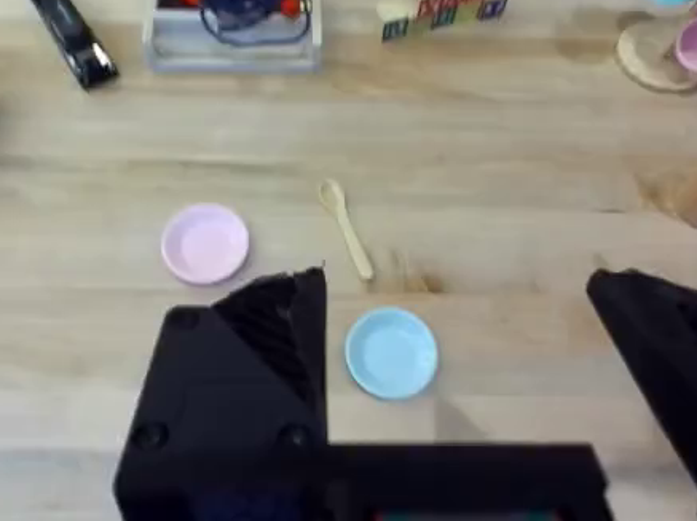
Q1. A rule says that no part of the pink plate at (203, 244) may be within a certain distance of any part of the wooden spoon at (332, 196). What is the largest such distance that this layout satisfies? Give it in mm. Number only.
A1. 80

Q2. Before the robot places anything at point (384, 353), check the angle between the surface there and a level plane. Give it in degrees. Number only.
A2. 2

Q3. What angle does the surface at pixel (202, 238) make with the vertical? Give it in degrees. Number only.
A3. 89

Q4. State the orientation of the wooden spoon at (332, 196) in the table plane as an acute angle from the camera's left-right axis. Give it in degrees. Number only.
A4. 66

